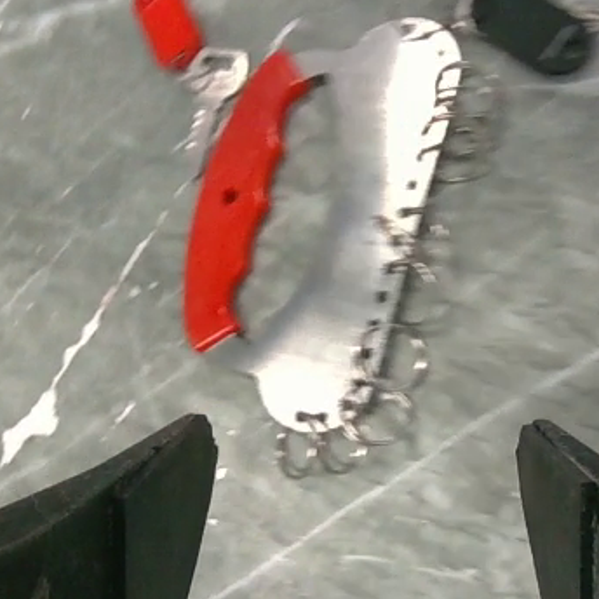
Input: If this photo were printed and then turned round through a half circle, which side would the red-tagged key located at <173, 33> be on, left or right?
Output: right
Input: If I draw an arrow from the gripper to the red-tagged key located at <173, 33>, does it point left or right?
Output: left
